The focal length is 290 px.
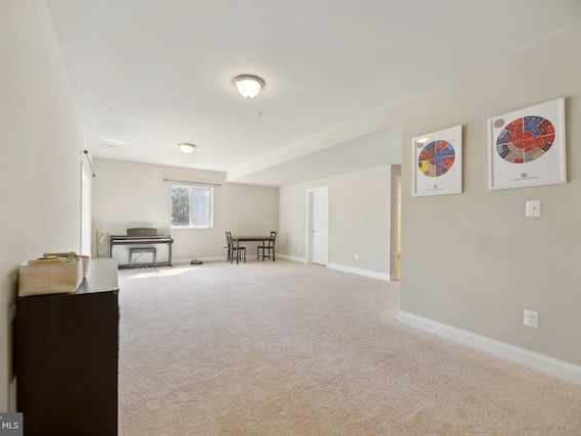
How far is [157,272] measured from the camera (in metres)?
6.15

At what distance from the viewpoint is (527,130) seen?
7.65 feet

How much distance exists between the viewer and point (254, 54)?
248 cm

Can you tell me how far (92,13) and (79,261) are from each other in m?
1.78

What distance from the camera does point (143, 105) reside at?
348 cm

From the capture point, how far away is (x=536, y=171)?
2.28 metres

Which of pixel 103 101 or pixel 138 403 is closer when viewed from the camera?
pixel 138 403

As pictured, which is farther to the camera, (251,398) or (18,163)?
(251,398)

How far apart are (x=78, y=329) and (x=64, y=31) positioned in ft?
7.39

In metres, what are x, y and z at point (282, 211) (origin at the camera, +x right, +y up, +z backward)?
(-0.27, 0.19, -9.13)

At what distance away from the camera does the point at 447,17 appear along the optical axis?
2.06 m

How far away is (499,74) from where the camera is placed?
2.52m

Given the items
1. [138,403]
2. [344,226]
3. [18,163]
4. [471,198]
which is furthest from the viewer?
[344,226]

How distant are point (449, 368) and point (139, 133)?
16.3 feet

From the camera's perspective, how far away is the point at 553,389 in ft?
6.60

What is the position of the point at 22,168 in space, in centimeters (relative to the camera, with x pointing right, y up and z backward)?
(-131, 24, -137)

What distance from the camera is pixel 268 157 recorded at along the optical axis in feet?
19.9

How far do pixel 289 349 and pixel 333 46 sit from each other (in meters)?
2.55

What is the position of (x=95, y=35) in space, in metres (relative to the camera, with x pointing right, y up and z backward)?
(-1.51, 1.41, -2.19)

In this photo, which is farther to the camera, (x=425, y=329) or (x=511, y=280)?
(x=425, y=329)

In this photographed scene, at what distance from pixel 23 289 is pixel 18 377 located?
1.13 feet

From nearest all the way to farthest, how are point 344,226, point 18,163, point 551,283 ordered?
point 18,163, point 551,283, point 344,226

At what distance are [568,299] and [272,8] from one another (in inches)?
114
